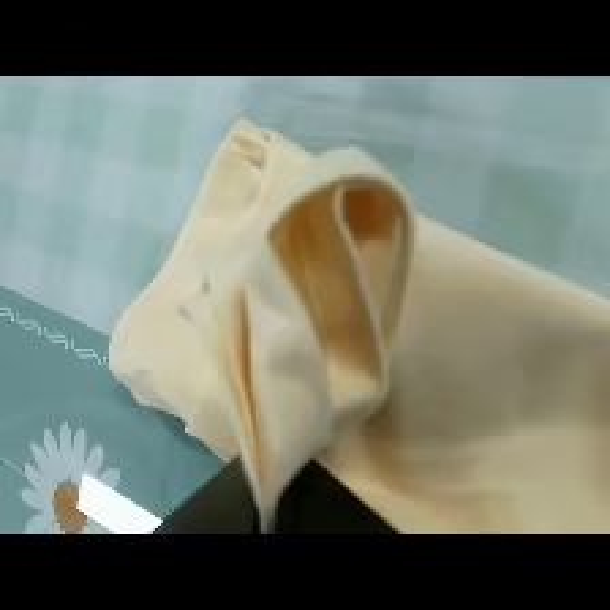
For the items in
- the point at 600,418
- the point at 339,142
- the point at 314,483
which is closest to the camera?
the point at 314,483

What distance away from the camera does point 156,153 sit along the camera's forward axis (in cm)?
38.8

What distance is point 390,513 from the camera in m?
0.268

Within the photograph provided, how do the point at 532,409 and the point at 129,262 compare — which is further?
the point at 129,262

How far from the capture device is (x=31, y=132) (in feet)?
1.484

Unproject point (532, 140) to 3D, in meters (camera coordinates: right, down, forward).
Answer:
(0.122, -0.091, 0.285)

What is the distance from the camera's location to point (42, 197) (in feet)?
1.453

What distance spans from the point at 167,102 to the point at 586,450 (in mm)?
302

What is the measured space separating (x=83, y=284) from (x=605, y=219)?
308 mm

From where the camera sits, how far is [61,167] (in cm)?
43.3

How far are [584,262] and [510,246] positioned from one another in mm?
32

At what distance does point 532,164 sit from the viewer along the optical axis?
0.933 feet

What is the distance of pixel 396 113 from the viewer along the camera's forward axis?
12.71 inches

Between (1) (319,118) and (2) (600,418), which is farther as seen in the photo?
(1) (319,118)

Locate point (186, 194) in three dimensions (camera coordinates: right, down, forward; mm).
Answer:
(-47, -86, 373)

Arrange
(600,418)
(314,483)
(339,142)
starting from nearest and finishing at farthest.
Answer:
(314,483)
(600,418)
(339,142)

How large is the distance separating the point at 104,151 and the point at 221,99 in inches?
3.64

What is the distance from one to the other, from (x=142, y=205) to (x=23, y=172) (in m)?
0.122

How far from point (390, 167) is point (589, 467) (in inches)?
6.68

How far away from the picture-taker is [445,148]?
30.8 cm

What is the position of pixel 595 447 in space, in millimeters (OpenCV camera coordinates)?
(136, 45, 257)

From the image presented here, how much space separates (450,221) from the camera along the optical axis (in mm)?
304

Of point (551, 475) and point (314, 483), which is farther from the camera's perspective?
point (551, 475)
